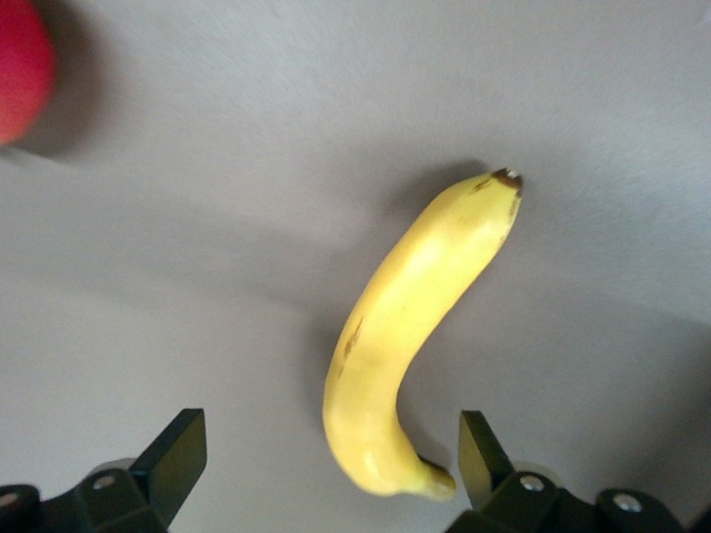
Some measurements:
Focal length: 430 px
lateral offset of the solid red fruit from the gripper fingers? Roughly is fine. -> Looks like 12 cm left.
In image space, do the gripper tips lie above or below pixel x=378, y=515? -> The gripper tips appear above pixel x=378, y=515 in the image.
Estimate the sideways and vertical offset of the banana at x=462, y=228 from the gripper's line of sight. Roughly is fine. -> Shift it 5 cm right and 8 cm up.
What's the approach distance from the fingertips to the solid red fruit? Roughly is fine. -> 2 cm ahead.
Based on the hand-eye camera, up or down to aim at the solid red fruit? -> I'd say up.
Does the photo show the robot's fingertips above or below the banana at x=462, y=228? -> The robot's fingertips appear below the banana at x=462, y=228 in the photo.
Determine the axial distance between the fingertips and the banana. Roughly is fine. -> The banana is 2 cm ahead.
